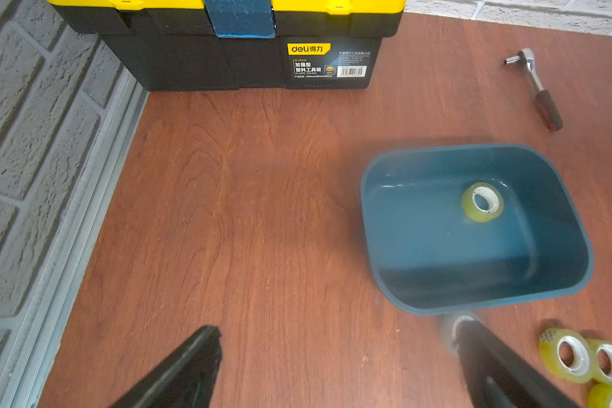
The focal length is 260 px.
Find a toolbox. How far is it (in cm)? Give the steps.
Pixel: (204, 20)
Opposite edges: (66, 21), (399, 21)
Size in pixels = 399 − 66 = 333 px
Real size ≈ 34.9 cm
Distance = focal length × real size / size in pixels = 260 × 34.9 / 333 = 27.2 cm
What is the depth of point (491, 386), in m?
0.085
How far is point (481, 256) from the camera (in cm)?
32.9
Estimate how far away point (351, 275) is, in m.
0.311
